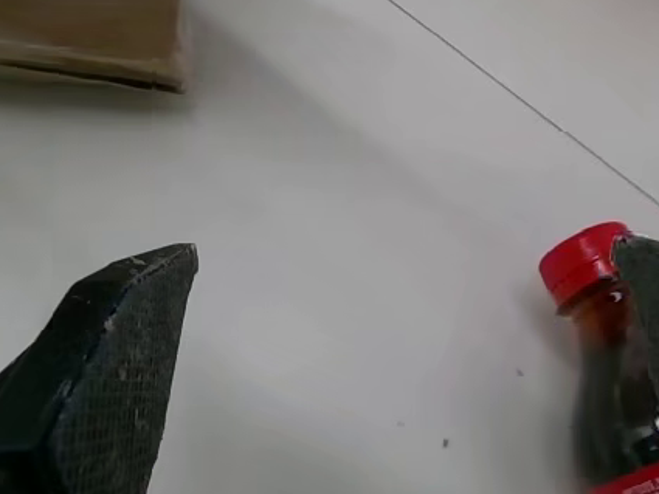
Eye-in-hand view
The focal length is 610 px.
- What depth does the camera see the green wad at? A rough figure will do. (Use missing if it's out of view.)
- missing
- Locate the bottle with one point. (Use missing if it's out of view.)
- 630,454
